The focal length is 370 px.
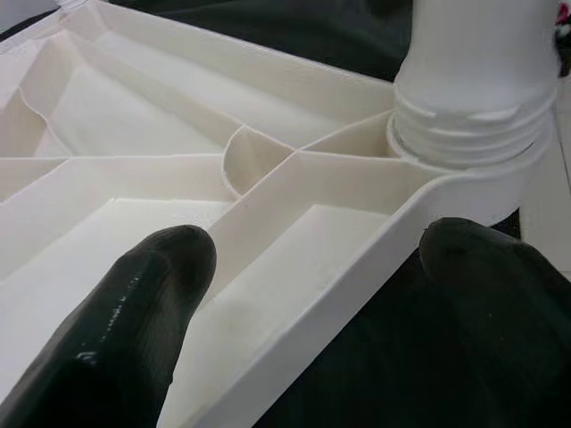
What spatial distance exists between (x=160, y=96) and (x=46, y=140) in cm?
8.8

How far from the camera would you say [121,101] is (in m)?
0.260

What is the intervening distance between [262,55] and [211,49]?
0.051 m

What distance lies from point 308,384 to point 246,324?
0.031 metres

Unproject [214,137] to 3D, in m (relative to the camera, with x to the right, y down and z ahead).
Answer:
(-0.043, -0.042, 0.209)

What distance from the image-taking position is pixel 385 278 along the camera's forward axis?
0.129 m

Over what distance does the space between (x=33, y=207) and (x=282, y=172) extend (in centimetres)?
13.1

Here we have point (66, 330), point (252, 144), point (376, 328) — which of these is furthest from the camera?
point (252, 144)

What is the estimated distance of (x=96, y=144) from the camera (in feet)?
0.764

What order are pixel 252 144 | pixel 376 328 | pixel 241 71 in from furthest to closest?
1. pixel 241 71
2. pixel 252 144
3. pixel 376 328

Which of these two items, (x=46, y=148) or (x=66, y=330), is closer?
(x=66, y=330)

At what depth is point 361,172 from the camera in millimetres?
145

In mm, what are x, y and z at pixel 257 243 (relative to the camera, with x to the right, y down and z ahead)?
(-13, 14, 152)

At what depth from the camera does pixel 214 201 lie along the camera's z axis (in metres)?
0.176

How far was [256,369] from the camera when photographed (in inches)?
3.95

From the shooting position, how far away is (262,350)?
10.1 centimetres

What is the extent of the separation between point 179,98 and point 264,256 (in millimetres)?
131

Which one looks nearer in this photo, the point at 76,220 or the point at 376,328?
the point at 376,328

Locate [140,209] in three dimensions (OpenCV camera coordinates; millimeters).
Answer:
(-77, -1, 187)

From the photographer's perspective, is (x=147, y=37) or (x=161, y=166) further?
(x=147, y=37)

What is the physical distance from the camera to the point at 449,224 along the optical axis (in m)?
0.094

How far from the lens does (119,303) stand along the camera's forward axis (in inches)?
2.39

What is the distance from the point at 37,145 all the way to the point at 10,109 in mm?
42
